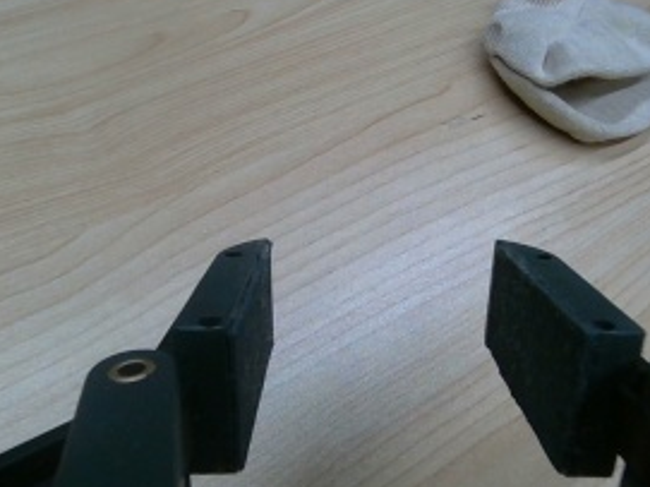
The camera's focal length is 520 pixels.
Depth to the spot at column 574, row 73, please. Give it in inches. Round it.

7 inches

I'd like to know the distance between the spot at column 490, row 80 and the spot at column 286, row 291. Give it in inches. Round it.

5 inches

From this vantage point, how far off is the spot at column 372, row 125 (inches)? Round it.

8 inches

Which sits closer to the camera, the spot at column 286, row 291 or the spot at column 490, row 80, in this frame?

the spot at column 286, row 291

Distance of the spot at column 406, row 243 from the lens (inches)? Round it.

7 inches

